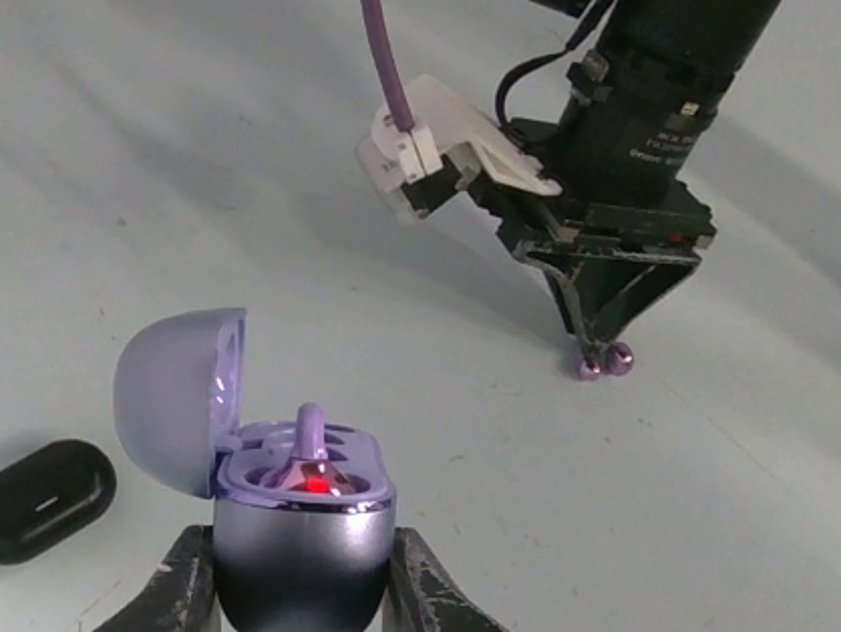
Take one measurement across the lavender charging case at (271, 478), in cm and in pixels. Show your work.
True size: about 5.4 cm
Edge pixels: (174, 318), (364, 631)
Size in the image = sqrt((364 - 174)^2 + (631 - 318)^2) = 366 px
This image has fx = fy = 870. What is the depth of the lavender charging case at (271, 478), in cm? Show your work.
Depth = focal length * true size / size in the image = 870 * 5.4 / 366 = 12.8 cm
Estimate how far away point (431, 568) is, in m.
0.123
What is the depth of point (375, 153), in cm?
36.5
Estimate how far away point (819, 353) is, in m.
0.506
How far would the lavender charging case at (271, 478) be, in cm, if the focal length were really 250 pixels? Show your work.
Depth = focal length * true size / size in the image = 250 * 5.4 / 366 = 3.7 cm
